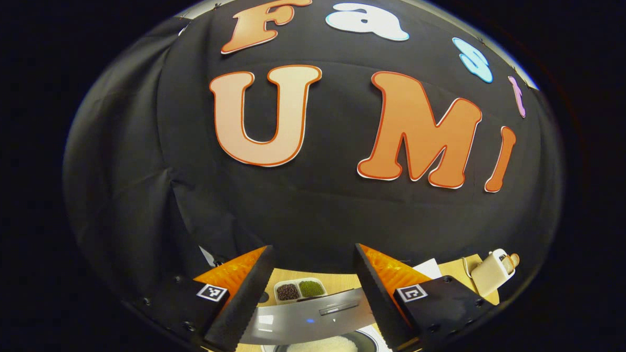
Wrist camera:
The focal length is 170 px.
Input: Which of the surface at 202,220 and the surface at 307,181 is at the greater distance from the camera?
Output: the surface at 202,220
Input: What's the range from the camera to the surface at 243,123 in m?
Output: The depth is 0.404 m.
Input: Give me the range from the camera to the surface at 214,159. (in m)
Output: That's 0.489 m.
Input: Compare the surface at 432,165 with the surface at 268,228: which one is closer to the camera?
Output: It's the surface at 432,165.
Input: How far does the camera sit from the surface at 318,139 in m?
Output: The surface at 318,139 sits about 0.393 m away.
